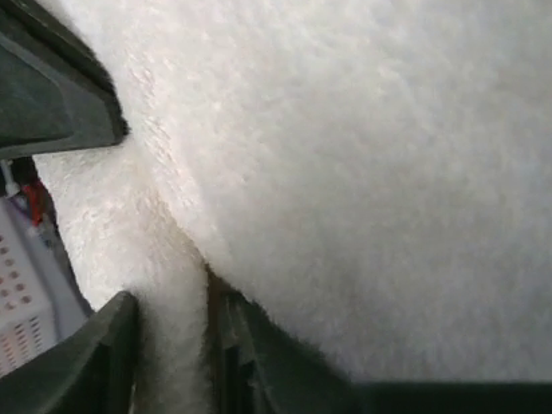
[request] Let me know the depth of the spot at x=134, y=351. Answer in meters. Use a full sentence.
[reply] From where the picture was taken, the spot at x=134, y=351 is about 0.130 meters away.
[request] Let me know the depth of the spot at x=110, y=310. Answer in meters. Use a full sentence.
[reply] From where the picture was taken, the spot at x=110, y=310 is about 0.120 meters away.
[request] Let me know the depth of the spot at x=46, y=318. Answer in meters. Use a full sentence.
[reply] From where the picture was taken, the spot at x=46, y=318 is about 0.556 meters away.
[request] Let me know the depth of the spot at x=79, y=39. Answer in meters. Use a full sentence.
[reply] From where the picture was taken, the spot at x=79, y=39 is about 0.150 meters away.
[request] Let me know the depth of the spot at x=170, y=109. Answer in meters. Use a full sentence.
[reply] From where the picture was taken, the spot at x=170, y=109 is about 0.122 meters away.
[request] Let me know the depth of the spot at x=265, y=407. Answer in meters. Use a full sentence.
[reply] From where the picture was taken, the spot at x=265, y=407 is about 0.074 meters away.
